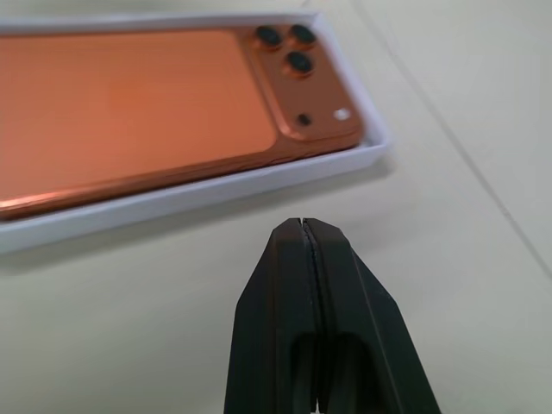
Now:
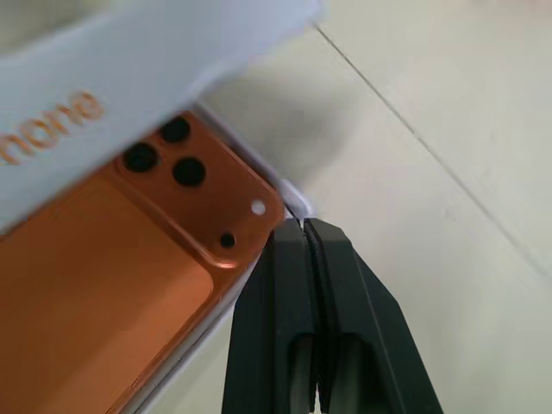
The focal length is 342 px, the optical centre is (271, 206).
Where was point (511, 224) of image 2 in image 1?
out of view
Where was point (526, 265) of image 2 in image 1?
out of view
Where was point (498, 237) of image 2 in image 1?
out of view
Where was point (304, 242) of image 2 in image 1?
on the gripper
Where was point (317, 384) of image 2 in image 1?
on the gripper
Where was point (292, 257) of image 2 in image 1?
on the gripper
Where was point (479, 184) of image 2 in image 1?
out of view
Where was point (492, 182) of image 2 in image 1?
out of view
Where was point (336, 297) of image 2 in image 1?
on the gripper
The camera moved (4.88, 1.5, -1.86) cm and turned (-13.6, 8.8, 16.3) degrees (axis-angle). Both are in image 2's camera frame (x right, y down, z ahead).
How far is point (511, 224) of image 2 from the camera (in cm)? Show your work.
Match in image 1: out of view, so can't triangulate
Depth ≈ 22.1 cm
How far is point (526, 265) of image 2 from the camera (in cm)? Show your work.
Match in image 1: out of view, so can't triangulate
Depth ≈ 21.5 cm
